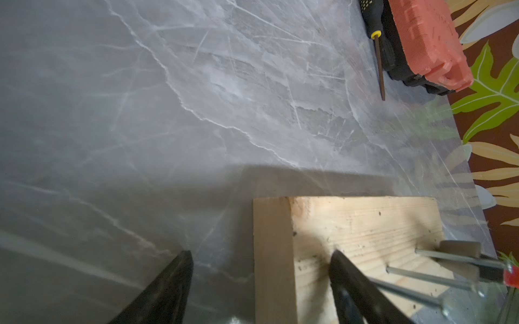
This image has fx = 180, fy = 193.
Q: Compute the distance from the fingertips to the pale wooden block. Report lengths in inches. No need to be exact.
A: Right now, the pale wooden block is 4 in from the gripper tips.
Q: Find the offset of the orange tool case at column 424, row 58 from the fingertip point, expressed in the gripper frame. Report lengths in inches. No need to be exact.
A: I can touch the orange tool case with my fingertips by moving 9 in to the right, 4 in up and 9 in forward.
